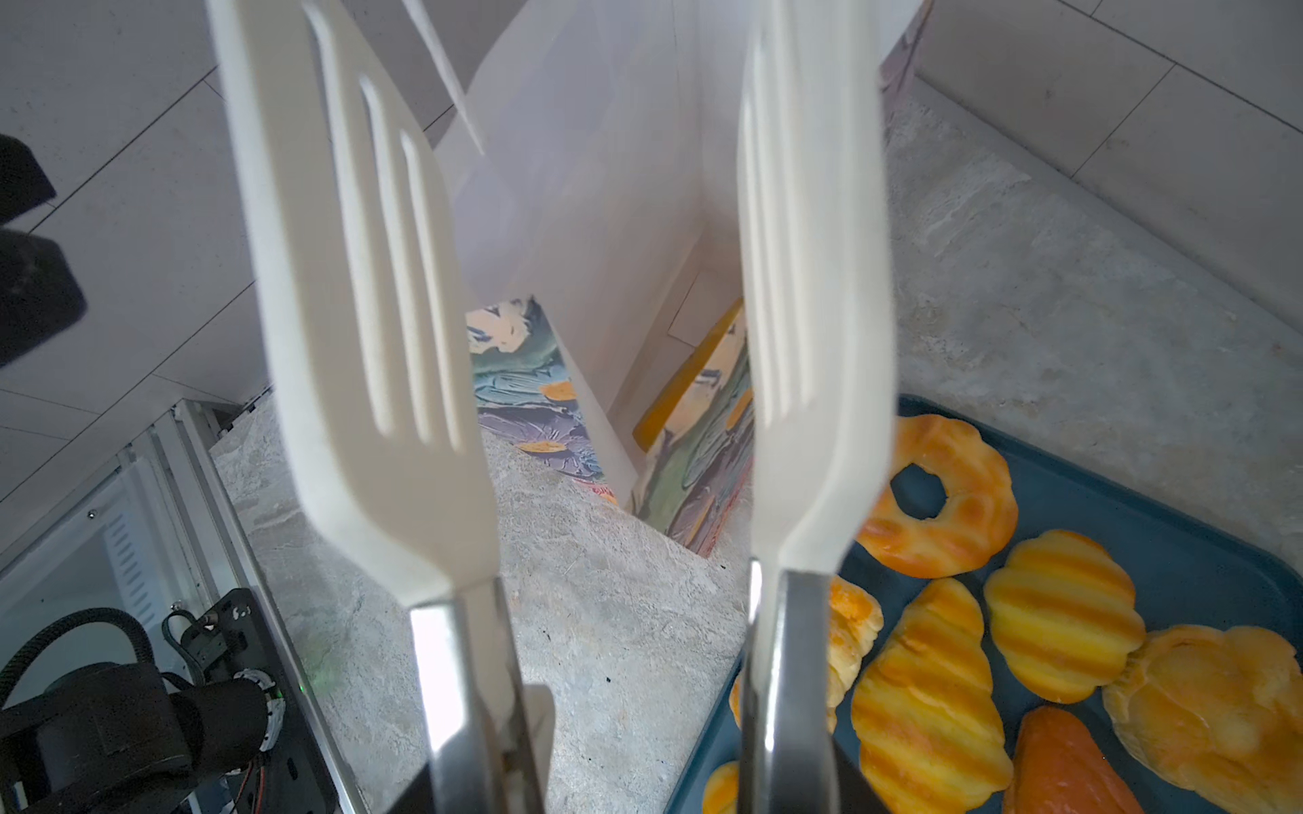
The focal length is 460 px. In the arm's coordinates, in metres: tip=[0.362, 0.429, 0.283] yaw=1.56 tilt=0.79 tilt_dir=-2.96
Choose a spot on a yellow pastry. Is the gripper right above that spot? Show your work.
Yellow pastry: pixel (1061, 595)
Where the gripper would land: (690, 622)
Offset right in the picture ≈ 0.213 m
Offset up in the picture ≈ 0.017 m
Picture right, in the arm's axes = (cos(yaw), sin(yaw)) = (cos(1.56), sin(1.56)) = (0.011, 1.000)
Picture up, in the arm's axes = (-sin(yaw), cos(yaw)) = (-1.000, 0.011)
Move = offset right × picture right + offset up × picture up = 0.213 × (0.011, 1.000) + 0.017 × (-1.000, 0.011) = (-0.015, 0.213) m
Target = tip + move = (0.362, 0.429) + (-0.015, 0.213) = (0.347, 0.642) m
Length of the move = √((-0.015)² + 0.213²) = 0.214 m
Lined up (within 0.02 m)? 0.214 ≥ 0.02, so no
